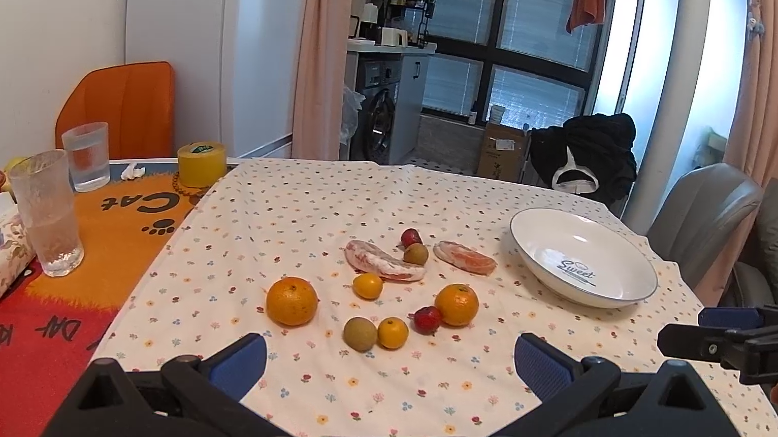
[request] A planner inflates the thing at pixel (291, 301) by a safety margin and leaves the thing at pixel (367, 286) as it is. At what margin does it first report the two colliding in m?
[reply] 0.048
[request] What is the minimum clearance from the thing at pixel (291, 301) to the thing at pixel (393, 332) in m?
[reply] 0.055
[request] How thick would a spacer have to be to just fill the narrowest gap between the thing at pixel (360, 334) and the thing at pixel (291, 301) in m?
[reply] 0.031
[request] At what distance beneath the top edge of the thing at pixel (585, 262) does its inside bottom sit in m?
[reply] 0.032
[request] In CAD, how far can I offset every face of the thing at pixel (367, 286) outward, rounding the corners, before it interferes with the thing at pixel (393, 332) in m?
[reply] 0.048
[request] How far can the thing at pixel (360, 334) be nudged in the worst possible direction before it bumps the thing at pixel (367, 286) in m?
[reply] 0.050
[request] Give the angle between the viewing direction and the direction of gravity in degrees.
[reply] 63
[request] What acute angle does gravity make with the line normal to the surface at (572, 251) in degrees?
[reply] 11
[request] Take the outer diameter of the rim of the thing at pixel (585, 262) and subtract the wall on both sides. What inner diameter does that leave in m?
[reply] 0.196
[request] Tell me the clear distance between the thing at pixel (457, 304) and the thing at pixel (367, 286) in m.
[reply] 0.051
